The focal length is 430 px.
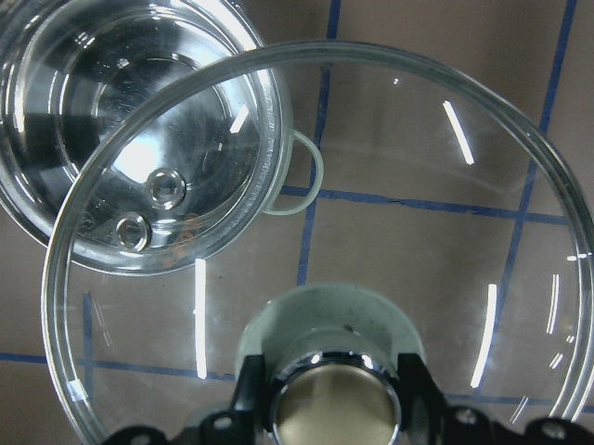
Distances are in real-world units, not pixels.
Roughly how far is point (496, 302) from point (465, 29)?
0.31 m

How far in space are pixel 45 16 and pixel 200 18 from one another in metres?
0.12

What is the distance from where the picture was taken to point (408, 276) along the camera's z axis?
19.81 inches

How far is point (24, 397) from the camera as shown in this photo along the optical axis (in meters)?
0.54

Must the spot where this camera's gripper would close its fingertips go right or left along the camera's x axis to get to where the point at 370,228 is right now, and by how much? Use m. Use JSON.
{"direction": "right", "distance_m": 0.070}

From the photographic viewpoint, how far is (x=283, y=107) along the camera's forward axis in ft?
1.09

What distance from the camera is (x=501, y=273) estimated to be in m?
0.50

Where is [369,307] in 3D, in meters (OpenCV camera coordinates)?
(0.025, 0.030, 0.152)

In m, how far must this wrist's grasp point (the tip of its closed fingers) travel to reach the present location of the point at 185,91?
0.13

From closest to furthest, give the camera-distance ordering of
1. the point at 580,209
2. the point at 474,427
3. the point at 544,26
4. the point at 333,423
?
the point at 474,427
the point at 333,423
the point at 580,209
the point at 544,26

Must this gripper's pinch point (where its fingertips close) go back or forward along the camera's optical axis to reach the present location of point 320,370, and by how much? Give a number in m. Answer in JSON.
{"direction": "back", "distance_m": 0.031}

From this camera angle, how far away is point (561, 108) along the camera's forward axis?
458mm

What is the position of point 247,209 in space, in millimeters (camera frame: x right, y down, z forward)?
(-42, -10, 355)

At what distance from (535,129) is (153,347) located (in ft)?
1.56

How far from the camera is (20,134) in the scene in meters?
0.35

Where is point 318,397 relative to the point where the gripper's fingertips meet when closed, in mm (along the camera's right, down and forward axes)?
(-6, -5, -31)

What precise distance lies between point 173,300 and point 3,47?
0.30 meters

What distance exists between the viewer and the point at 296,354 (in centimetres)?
13.4

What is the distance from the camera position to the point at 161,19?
1.215 feet

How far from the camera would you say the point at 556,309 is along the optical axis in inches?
20.20

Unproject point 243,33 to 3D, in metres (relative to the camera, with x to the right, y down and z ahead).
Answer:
(-0.042, -0.142, 0.325)

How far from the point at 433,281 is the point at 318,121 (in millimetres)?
227

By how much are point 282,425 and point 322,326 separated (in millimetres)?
33

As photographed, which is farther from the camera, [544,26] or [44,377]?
[44,377]

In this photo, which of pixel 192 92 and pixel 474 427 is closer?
pixel 474 427

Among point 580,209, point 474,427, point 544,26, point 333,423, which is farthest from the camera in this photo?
point 544,26

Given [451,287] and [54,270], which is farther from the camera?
[451,287]
